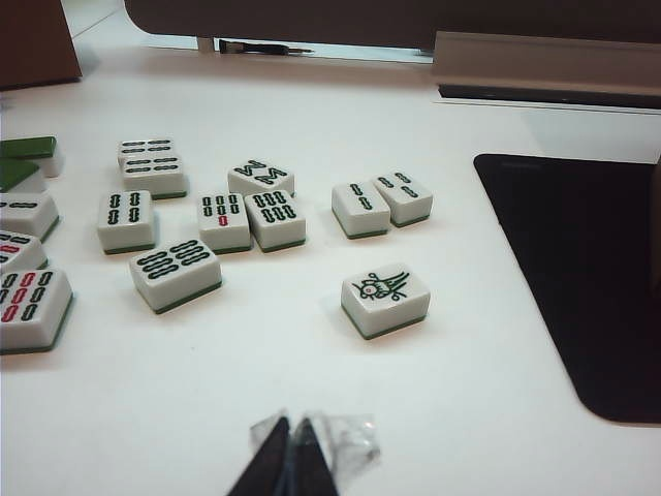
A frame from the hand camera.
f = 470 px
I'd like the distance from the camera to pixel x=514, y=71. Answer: ~65.2 cm
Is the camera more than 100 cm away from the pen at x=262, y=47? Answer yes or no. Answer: no
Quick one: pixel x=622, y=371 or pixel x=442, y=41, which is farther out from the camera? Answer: pixel x=442, y=41
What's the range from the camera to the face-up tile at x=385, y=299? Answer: ~26.3 cm
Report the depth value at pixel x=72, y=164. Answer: ~40.7 cm
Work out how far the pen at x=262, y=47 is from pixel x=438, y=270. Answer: ~51.5 cm
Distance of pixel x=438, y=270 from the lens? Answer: ~32.0 cm
